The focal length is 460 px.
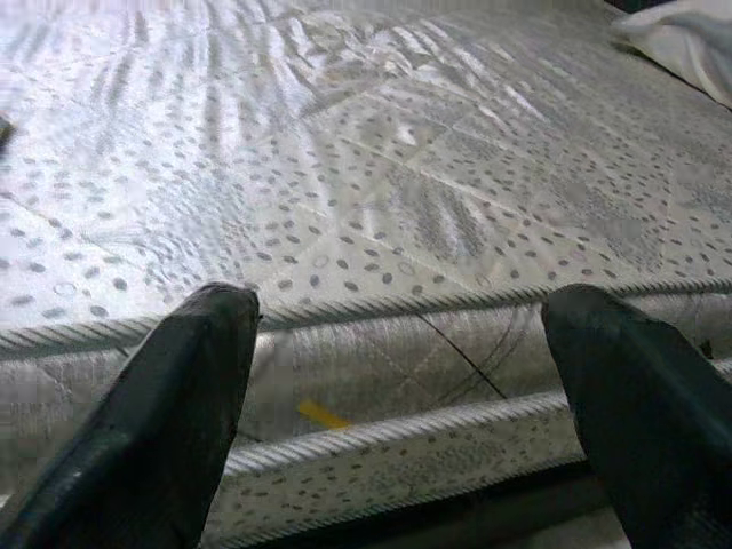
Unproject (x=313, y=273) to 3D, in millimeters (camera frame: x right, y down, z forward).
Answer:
(-29, 2, 257)

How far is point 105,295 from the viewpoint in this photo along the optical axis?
0.721ft

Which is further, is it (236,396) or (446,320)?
(446,320)

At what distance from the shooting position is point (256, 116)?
381 mm

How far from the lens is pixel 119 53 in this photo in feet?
1.388

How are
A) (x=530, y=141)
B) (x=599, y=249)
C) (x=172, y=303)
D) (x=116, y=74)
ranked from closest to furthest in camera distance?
(x=172, y=303)
(x=599, y=249)
(x=116, y=74)
(x=530, y=141)

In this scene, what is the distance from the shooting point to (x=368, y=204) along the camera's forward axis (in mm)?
316

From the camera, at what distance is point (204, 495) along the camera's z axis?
7.5 cm

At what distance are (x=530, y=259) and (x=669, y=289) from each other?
10.0cm

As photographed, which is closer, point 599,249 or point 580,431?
point 580,431

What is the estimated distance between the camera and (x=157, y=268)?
23.8 centimetres

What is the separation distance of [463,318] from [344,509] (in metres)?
0.176

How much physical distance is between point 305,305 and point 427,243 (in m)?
0.099

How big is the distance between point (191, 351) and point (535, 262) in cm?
27.3

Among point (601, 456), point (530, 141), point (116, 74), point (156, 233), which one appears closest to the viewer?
point (601, 456)

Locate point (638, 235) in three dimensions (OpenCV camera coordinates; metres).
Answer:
(0.209, -0.027, 0.357)

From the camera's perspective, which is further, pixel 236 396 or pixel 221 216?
pixel 221 216

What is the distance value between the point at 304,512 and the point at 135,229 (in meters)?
0.213

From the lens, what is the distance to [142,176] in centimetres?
29.3

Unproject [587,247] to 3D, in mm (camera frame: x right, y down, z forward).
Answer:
(156, -16, 329)

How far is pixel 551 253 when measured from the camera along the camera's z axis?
315 millimetres

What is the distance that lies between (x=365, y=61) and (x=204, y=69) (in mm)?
187

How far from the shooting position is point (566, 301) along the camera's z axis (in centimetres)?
9.6
